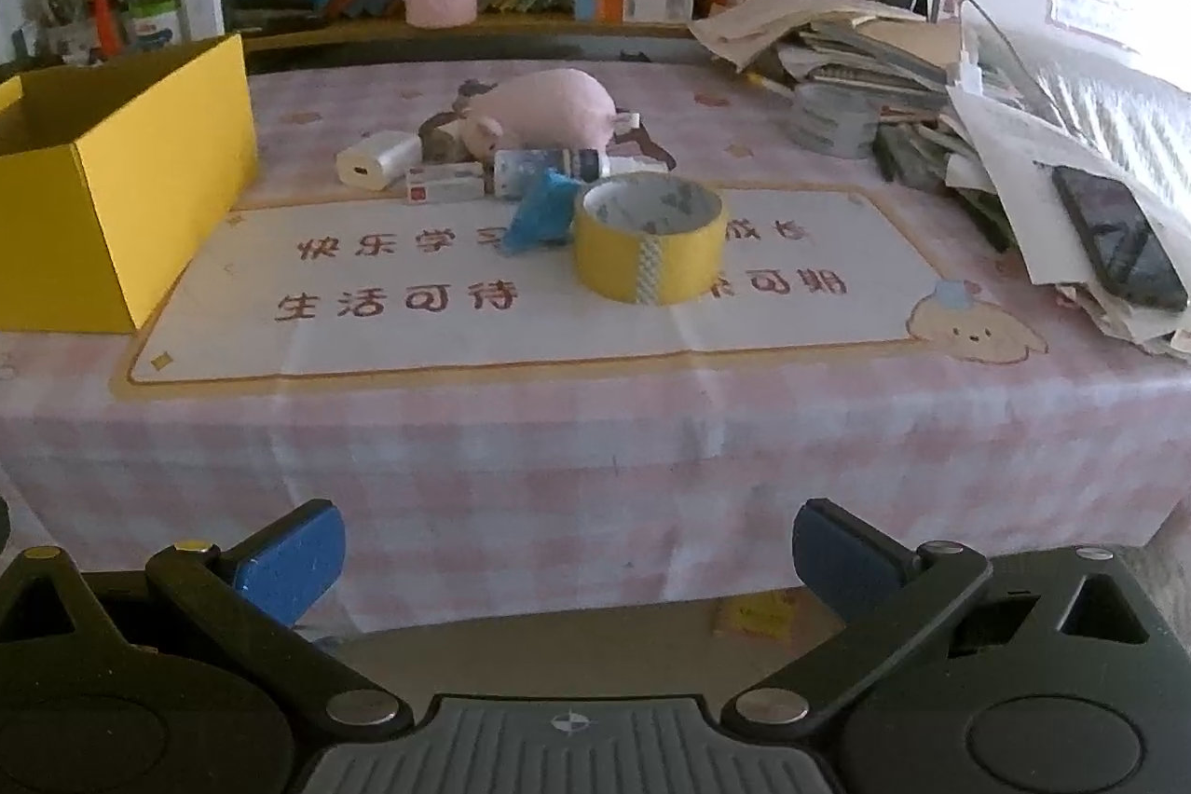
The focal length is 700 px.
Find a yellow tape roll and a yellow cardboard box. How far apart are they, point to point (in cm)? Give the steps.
Yellow tape roll: at (635, 260), depth: about 36.4 cm
Yellow cardboard box: at (55, 205), depth: about 28.8 cm
Difference in the image plane: about 30.5 cm
Depth difference = 36.4 - 28.8 = 7.6 cm
Straight-line distance = sqrt(difference in the image plane^2 + depth difference^2) = sqrt(30.5^2 + 7.6^2) = 31.4 cm
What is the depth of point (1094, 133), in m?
0.88
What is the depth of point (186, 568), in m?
0.08
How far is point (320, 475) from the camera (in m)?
0.32
